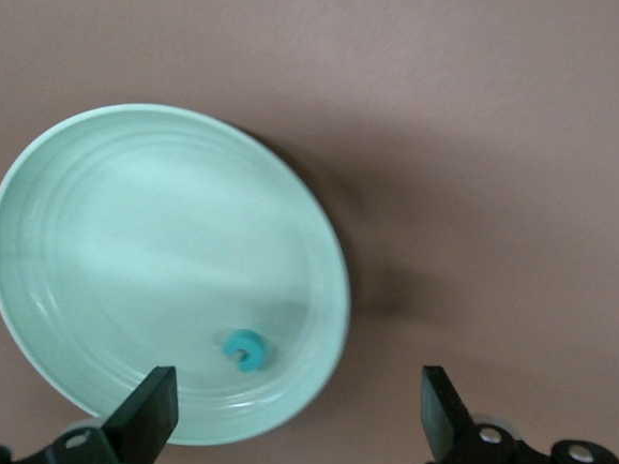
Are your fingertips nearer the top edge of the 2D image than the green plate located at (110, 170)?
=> No.
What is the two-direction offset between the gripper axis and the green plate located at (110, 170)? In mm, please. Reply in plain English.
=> The gripper should go 105mm to the left and 82mm up.
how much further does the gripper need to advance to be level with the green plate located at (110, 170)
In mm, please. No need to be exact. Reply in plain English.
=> 62mm along the approach axis.
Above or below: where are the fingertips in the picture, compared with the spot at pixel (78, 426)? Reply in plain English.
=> The fingertips appear above the spot at pixel (78, 426) in the picture.
